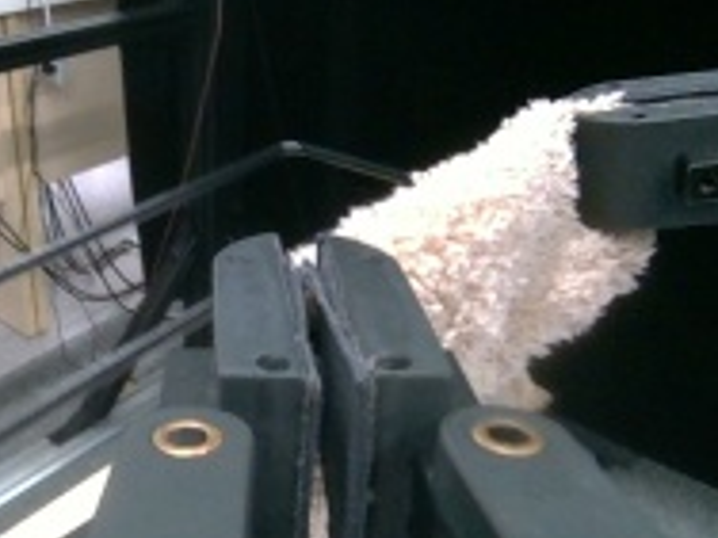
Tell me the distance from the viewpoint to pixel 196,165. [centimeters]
Roughly 137.9 cm

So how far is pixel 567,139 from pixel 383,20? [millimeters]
Roughly 1203 mm

